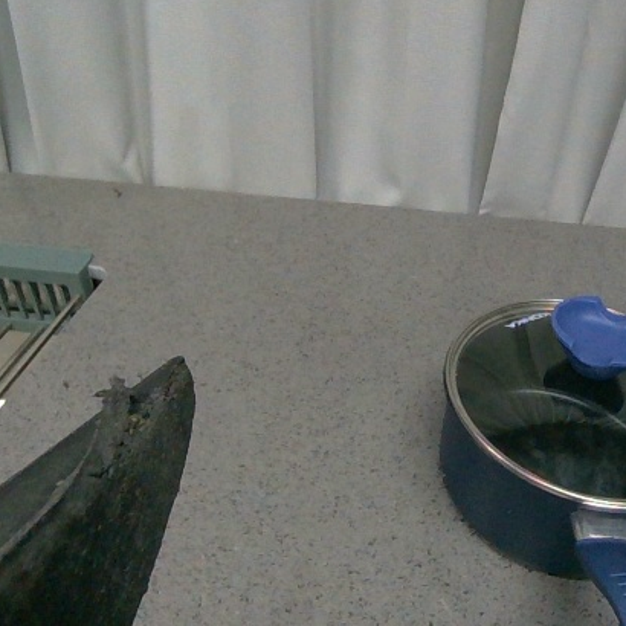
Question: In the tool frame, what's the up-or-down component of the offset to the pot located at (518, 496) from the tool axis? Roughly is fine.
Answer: Looks like 0.21 metres down.

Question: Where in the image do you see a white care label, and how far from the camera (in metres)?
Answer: I can't tell, because I don't see any white care label.

